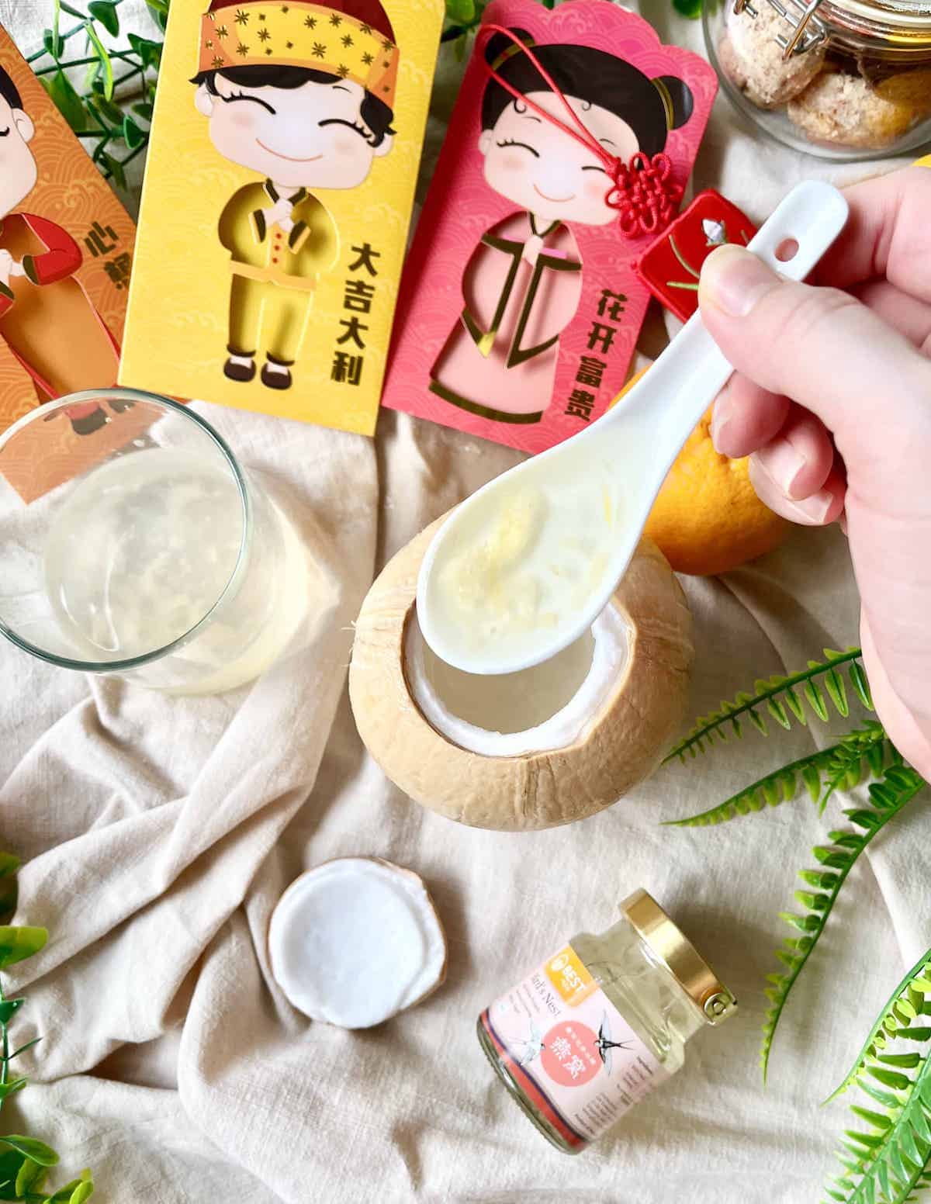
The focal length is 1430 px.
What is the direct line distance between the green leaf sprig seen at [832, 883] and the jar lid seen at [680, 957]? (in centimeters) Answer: 6
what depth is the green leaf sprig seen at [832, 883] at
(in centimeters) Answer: 47
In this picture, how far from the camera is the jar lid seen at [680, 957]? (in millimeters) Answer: 437
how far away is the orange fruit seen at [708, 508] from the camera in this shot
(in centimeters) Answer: 45
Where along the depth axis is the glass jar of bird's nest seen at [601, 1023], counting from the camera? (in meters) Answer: 0.45
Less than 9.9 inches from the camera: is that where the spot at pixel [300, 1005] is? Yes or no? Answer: No.
